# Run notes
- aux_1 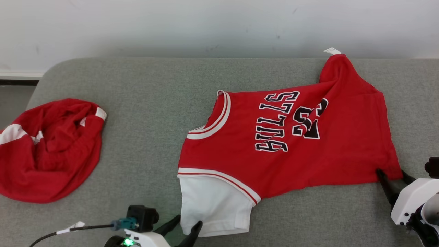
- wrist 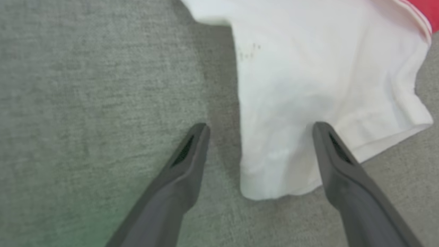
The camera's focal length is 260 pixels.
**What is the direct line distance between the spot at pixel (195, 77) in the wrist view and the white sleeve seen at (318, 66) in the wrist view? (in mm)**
49mm

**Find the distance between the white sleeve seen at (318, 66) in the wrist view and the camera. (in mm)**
97mm

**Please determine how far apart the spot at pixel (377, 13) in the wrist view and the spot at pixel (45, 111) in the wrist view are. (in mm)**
152mm

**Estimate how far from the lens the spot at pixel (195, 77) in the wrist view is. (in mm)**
104mm

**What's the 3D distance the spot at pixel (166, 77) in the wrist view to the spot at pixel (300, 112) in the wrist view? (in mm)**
53mm

